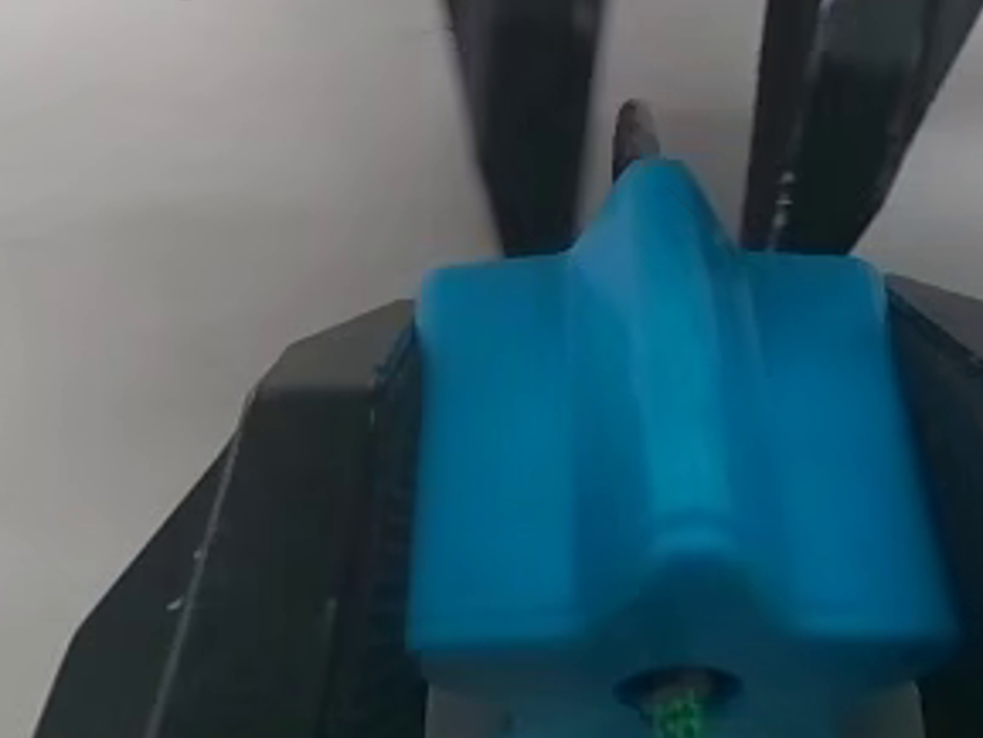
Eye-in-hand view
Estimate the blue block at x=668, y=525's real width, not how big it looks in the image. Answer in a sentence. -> The width across the blue block at x=668, y=525 works out to 29 mm.
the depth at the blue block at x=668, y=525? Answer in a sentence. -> The distance between the lens and the blue block at x=668, y=525 is 67 mm.
